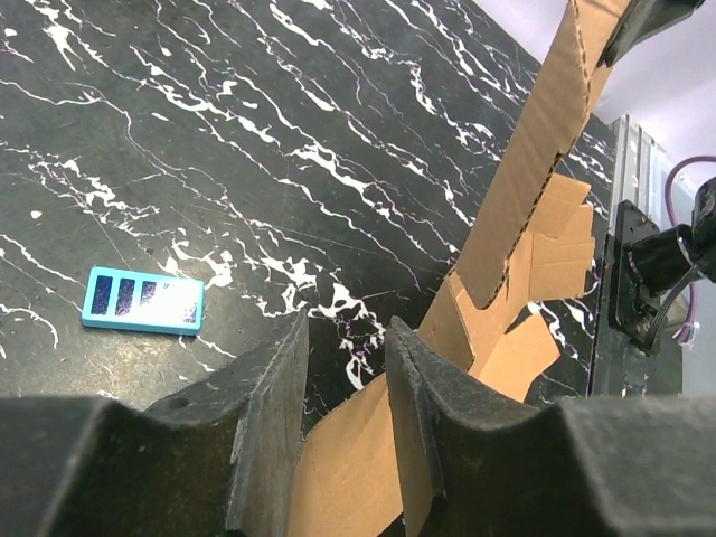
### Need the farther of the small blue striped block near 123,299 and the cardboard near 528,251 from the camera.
the cardboard

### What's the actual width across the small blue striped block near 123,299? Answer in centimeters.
approx. 3.1 centimeters

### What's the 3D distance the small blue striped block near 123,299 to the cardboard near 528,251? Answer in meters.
approx. 0.292 meters

